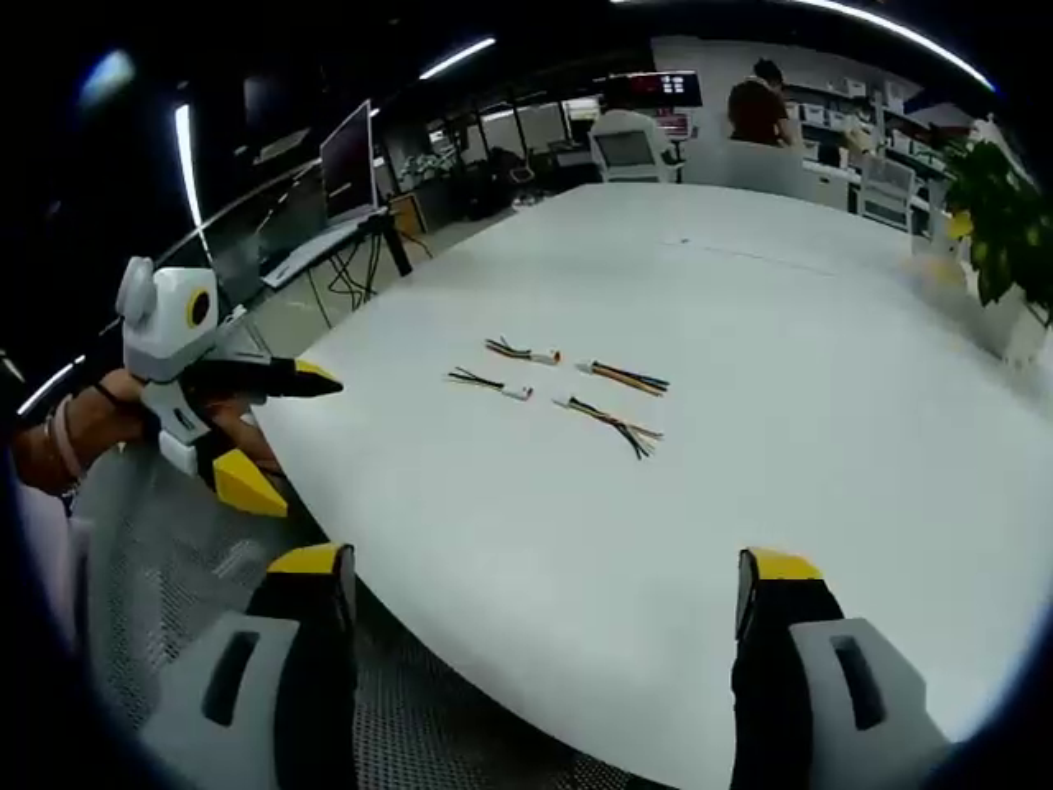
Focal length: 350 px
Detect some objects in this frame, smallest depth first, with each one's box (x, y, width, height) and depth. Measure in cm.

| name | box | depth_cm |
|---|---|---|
| multicolored wire connector | [553, 397, 110, 62] | 23.4 |
| multicolored wire connector | [578, 360, 92, 37] | 26.8 |
| black computer monitor | [321, 100, 56, 119] | 54.5 |
| white office chair | [722, 140, 87, 61] | 87.7 |
| white office chair | [589, 130, 91, 53] | 187.2 |

